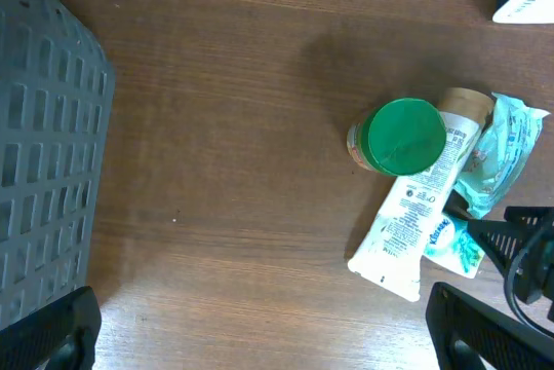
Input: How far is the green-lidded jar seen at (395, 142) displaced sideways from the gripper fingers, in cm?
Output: right 10.8 cm
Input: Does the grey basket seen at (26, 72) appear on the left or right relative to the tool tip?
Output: left
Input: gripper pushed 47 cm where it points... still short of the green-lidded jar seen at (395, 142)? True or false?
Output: false
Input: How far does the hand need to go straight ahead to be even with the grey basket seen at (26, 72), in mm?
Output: 141 mm
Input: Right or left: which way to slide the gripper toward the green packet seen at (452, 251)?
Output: right
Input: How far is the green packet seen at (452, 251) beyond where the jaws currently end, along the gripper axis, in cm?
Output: 20.4 cm
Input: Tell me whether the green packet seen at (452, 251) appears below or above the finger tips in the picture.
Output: above
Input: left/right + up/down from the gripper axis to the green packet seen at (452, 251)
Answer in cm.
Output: right 19.0 cm and down 13.6 cm
